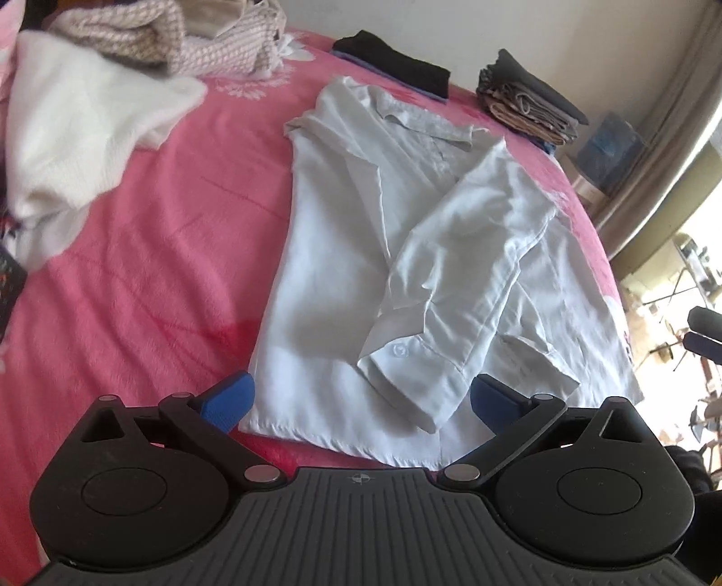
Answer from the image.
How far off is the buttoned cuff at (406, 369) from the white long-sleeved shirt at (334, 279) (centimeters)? 8.8 centimeters
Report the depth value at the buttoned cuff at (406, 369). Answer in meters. 0.232 meters
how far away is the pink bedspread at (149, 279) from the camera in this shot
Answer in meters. 0.203 meters
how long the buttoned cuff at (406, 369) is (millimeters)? 90 millimeters
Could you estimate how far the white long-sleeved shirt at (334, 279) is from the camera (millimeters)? 260 millimeters
